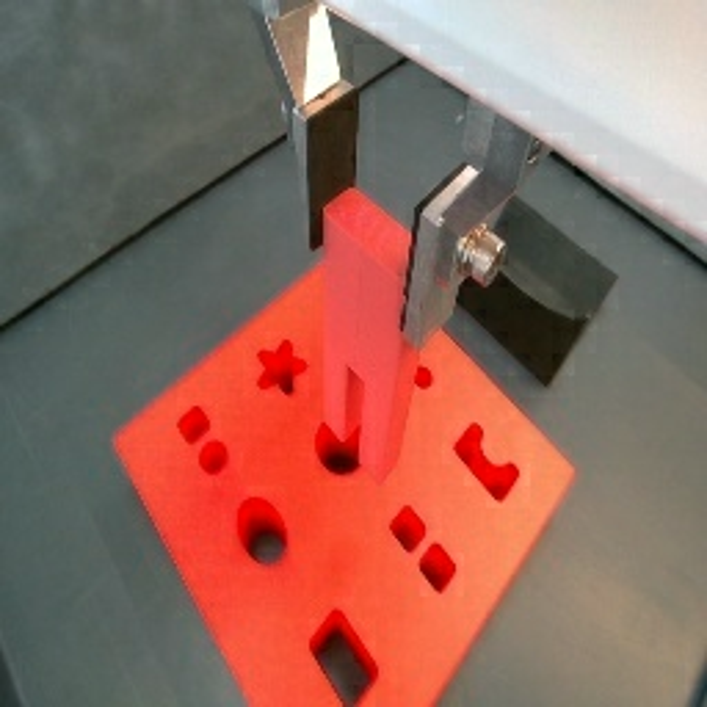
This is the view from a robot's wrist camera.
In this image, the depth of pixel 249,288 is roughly 424 millimeters.
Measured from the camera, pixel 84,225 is 416 millimeters away.
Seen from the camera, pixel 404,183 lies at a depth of 502 millimeters.
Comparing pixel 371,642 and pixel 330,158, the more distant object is pixel 371,642.
